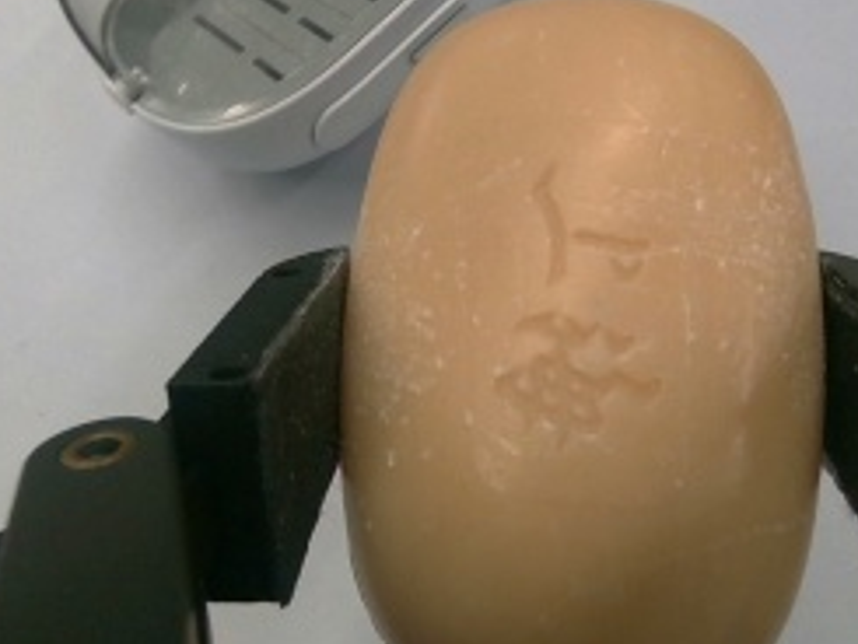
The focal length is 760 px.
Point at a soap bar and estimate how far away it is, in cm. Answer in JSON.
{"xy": [583, 348], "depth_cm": 8.1}
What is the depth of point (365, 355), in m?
0.093
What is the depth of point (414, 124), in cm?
9.8
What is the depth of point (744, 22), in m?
0.235
